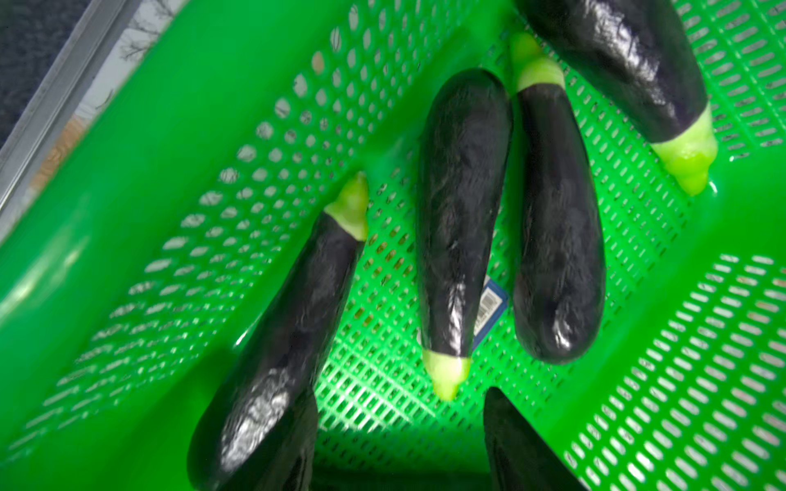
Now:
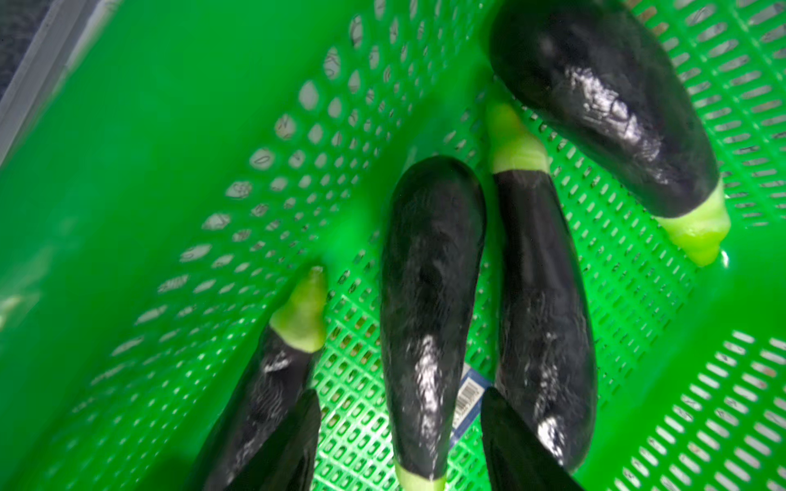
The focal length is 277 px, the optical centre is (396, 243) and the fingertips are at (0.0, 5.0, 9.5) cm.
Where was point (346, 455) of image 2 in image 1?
[376, 355]
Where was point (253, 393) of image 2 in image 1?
[310, 265]
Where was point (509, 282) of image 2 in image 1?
[531, 182]
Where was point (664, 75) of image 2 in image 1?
[663, 0]
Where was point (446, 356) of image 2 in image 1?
[478, 235]
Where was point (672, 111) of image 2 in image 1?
[668, 33]
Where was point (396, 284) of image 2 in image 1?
[438, 169]
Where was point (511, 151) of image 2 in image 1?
[533, 69]
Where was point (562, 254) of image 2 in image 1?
[576, 153]
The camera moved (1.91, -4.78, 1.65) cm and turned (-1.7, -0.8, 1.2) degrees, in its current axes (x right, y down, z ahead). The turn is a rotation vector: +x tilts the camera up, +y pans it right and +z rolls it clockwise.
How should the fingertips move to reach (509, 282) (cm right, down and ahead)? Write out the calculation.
Same point in image 1: (531, 182)
Lens distortion: small
With the camera's turn undone = (531, 182) rotated by (1.7, 0.8, -1.2) degrees = (535, 170)
Parallax in y = 170 - 282 = -112 px
Pixels from centre = 170 - 243 = -73 px
Depth = (focal length * move down - pixels from centre * move ahead) / parallax = (277 * (-4.78) - (-73) * 1.65) / (-112) = (-1324.06 - (-120.45)) / (-112) = -1203.61 / (-112) = 10.7 cm
Right of the camera = (x - centre x) * depth / focal length = (509 - 396) * 10.7 / 277 = 4.4 cm
Down from the camera = (y - centre y) * depth / focal length = (282 - 243) * 10.7 / 277 = 1.5 cm
From the fingertips = (right, down, depth) - fingertips = (4.4, 1.5, 10.7) - (0.0, 5.0, 9.5) = (4.4, -3.5, 1.2) cm
Between the fingers? no
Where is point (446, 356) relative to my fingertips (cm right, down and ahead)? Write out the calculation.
Same point in image 1: (478, 235)
Lens distortion: small
With the camera's turn undone = (478, 235) rotated by (1.7, 0.8, -1.2) degrees = (482, 225)
Parallax in y = 225 - 356 = -131 px
Pixels from centre = 225 - 243 = -18 px
Depth = (focal length * move down - pixels from centre * move ahead) / parallax = (277 * (-4.78) - (-18) * 1.65) / (-131) = (-1324.06 - (-29.7)) / (-131) = -1294.36 / (-131) = 9.9 cm
Right of the camera ~ 1.8 cm
Down from the camera ~ 3.8 cm
From the fingertips = (right, down, depth) - fingertips = (1.8, 3.8, 9.9) - (0.0, 5.0, 9.5) = (1.8, -1.2, 0.4) cm
Between the fingers? maybe
